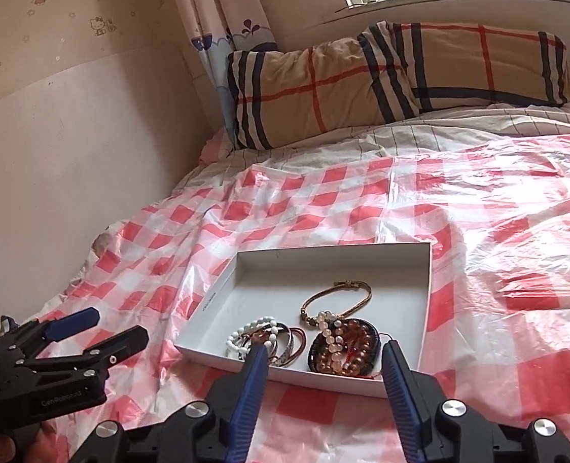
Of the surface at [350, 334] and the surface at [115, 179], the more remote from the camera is the surface at [115, 179].
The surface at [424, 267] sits 344 millimeters from the camera.
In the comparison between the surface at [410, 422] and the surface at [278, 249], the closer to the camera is the surface at [410, 422].
